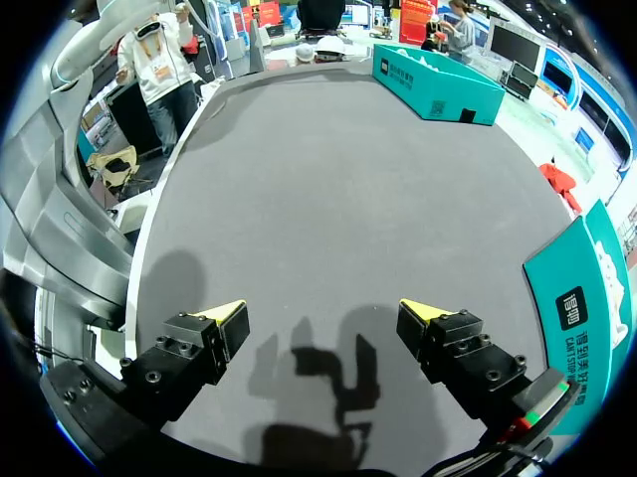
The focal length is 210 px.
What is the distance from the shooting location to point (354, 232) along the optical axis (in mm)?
273

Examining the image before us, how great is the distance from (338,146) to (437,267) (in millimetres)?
270

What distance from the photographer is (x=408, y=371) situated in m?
0.17

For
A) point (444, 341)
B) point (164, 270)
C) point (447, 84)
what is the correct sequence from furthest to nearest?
point (447, 84) → point (164, 270) → point (444, 341)

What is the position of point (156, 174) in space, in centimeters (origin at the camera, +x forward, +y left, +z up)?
(152.8, 157.7, 53.0)

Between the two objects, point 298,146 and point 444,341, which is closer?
point 444,341

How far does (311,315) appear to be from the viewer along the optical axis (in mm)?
219

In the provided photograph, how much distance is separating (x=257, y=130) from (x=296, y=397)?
0.49m

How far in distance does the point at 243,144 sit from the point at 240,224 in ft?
0.69

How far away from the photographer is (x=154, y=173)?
5.065 ft

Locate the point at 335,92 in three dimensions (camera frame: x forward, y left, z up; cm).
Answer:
(52.5, -4.5, 40.0)

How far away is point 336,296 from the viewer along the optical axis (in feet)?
0.75

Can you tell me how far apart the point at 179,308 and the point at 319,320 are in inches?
7.50

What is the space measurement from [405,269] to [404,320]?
146mm

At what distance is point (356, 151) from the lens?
1.188 feet

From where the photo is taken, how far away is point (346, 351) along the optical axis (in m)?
0.20

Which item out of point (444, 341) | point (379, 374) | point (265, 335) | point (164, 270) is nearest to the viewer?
point (444, 341)

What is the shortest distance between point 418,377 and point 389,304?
0.10m

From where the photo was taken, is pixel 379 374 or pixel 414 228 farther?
pixel 414 228

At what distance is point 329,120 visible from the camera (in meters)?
0.43

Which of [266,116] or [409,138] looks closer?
[409,138]

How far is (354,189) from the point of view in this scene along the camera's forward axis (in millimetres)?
312

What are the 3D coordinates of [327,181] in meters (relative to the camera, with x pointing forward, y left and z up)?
(0.324, -0.011, 0.075)
